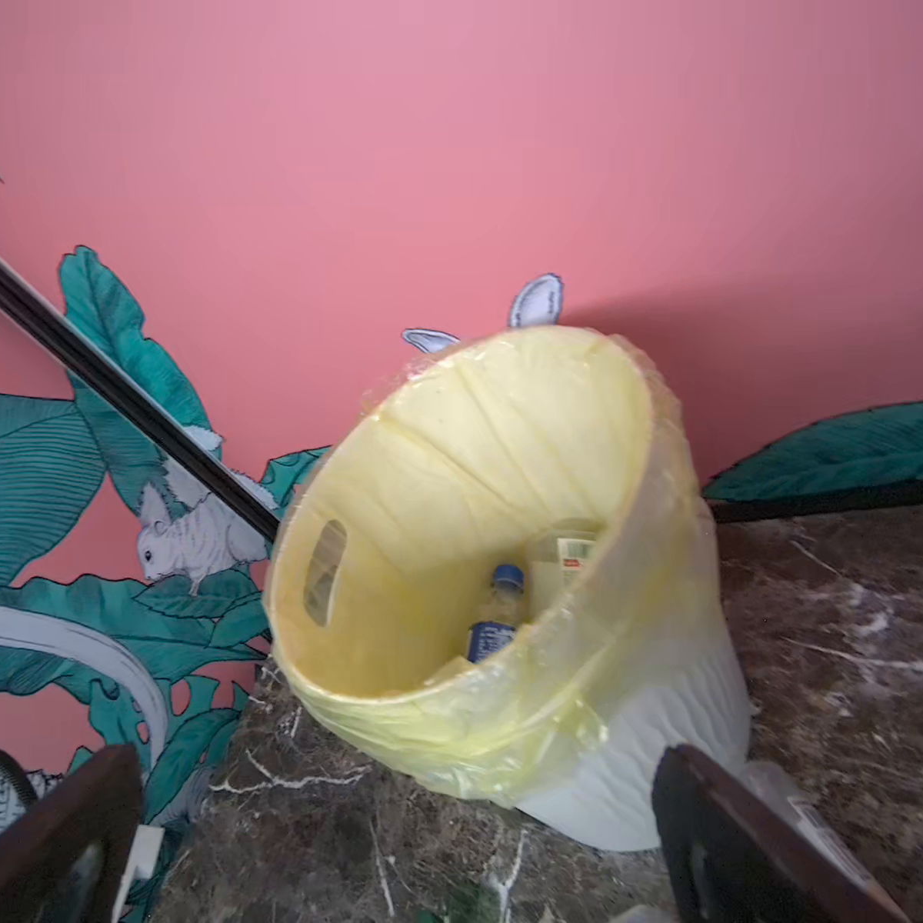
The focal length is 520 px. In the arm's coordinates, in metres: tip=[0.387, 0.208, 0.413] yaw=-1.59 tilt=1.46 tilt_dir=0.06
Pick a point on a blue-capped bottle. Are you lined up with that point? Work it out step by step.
Blue-capped bottle: at (496, 616)
Spot straight below the gripper: below the image
Error right in the image ≈ -0.073 m
Error up in the image ≈ 0.271 m
Image right, in the arm's axes = (cos(yaw), sin(yaw)) = (cos(-1.59), sin(-1.59)) = (-0.019, -1.000)
Image up, in the arm's axes = (-sin(yaw), cos(yaw)) = (1.000, -0.019)
Move = error right * image right + error up * image up = -0.073 * (-0.019, -1.000) + 0.271 * (1.000, -0.019) = (0.272, 0.068) m
Goal = tip + move = (0.387, 0.208) + (0.272, 0.068) = (0.659, 0.276) m
Length of the move = sqrt(0.272^2 + 0.068^2) = 0.280 m
Lined up (within 0.02 m)? 0.280 >= 0.02, so no
